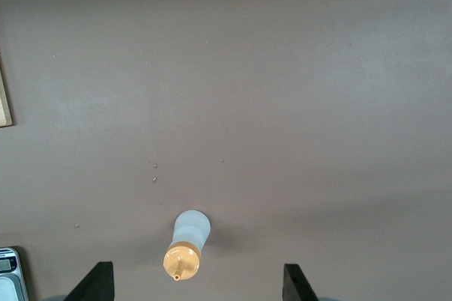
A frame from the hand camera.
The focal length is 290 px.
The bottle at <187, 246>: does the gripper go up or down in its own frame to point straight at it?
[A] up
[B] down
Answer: B
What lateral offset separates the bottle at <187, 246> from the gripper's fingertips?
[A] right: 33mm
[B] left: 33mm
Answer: B
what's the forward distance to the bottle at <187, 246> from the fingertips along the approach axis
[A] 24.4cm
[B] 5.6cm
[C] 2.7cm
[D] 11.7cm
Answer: A
